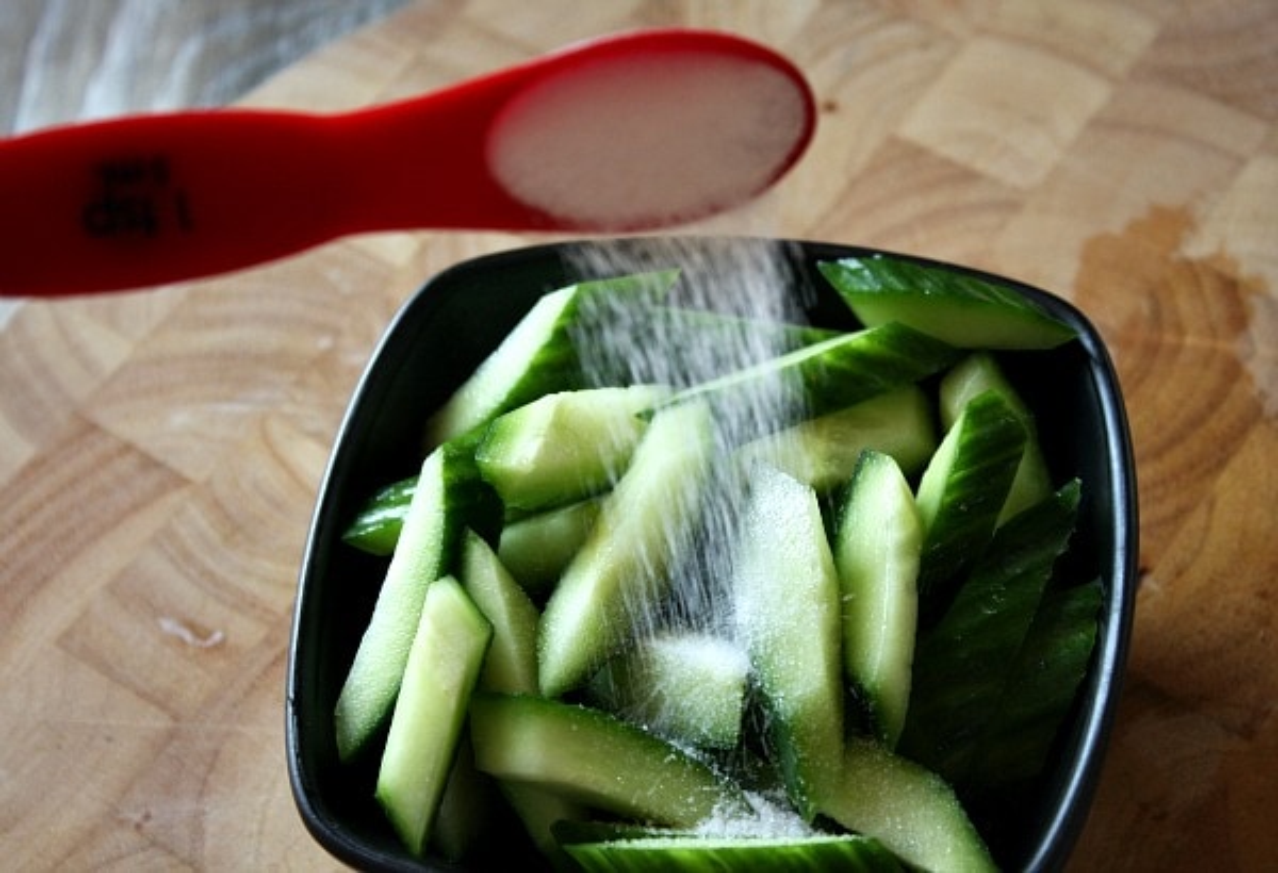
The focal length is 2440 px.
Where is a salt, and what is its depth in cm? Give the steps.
Position in the image: (646, 139)
Opposite edges: (488, 160), (804, 118)
Size in the image = √((804 − 488)² + (160 − 118)²) = 319 px
True size ≈ 4.3 cm
Distance = focal length × true size ÷ size in the image = 2440 × 4.3 ÷ 319 = 32.9 cm
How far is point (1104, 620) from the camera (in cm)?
28.9
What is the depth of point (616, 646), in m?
0.291
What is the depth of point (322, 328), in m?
0.367
